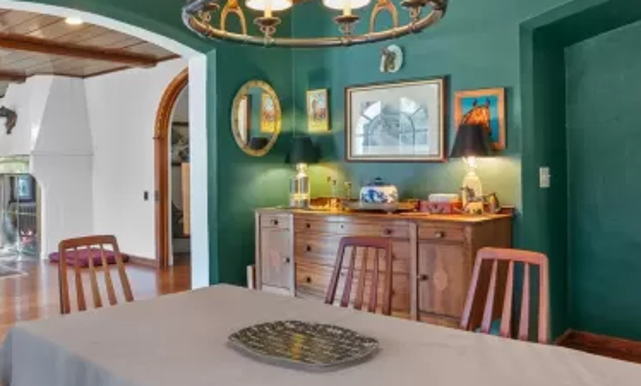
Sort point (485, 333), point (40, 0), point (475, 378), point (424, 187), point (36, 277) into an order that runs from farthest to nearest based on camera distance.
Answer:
point (36, 277) > point (424, 187) > point (40, 0) > point (485, 333) > point (475, 378)

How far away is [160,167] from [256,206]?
2960 millimetres

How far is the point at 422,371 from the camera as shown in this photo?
5.18ft

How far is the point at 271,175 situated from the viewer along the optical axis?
4.51m

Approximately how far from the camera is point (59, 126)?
7.60m

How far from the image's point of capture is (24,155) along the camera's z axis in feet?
25.1

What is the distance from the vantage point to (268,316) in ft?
6.98

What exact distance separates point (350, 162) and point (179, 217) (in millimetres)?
4485

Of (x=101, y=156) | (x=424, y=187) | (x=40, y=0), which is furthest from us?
(x=101, y=156)

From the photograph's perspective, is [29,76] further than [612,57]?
Yes

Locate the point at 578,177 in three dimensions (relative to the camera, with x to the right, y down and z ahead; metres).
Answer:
(1.75, -0.11, 4.31)

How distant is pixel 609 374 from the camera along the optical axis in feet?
5.17

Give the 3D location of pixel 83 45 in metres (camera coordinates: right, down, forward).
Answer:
(-2.43, -1.51, 5.83)

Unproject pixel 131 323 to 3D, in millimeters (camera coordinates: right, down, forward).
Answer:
(-643, 438, 1973)

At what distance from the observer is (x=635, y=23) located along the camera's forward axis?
4014 mm

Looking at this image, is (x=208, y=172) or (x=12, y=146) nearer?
(x=208, y=172)

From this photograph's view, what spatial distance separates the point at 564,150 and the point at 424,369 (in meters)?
3.15

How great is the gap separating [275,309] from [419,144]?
2121 millimetres

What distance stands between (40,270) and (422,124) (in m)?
5.13

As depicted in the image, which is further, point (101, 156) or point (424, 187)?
point (101, 156)

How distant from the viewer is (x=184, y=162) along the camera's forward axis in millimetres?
8155

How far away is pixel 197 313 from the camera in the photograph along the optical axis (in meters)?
2.15

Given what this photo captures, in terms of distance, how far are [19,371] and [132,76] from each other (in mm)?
6003
